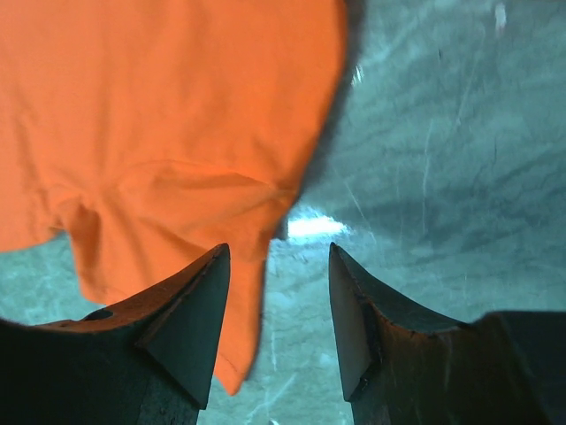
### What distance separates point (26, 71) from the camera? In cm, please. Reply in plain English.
Maybe 23.3cm.

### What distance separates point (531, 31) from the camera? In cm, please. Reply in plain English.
Maybe 11.9cm.

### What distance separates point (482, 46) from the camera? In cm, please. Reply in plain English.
Maybe 12.6cm.

